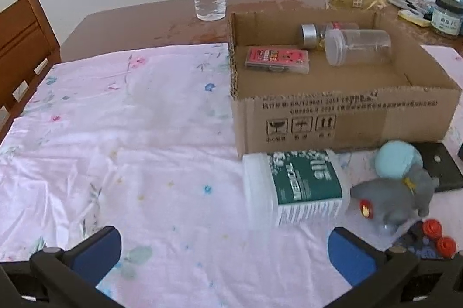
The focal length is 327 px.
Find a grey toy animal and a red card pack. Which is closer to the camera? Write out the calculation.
Grey toy animal: pixel (394, 196), depth ≈ 24.0 cm
Red card pack: pixel (276, 58), depth ≈ 43.0 cm
Compare the depths: 24.0 < 43.0
Closer to the camera: grey toy animal
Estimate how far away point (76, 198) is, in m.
0.302
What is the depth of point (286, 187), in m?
0.250
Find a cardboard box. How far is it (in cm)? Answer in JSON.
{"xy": [341, 118], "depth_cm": 29.5}
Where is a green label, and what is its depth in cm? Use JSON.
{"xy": [293, 187], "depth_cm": 25.0}
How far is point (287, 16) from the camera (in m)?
0.461
